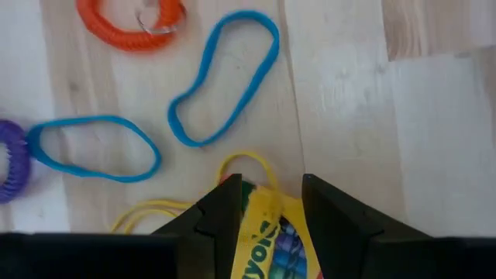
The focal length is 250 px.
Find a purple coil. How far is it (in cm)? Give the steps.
Location: (14, 184)
Edges: (15, 124), (15, 197)
Apparent size = 197 - 124 = 73 px
Physical size ~ 4.0 cm
Distance = focal length * physical size / apparent size = 250 * 4.0 / 73 = 13.7 cm
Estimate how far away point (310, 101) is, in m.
0.122
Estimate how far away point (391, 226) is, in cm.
6.2
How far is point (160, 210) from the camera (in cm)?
13.3
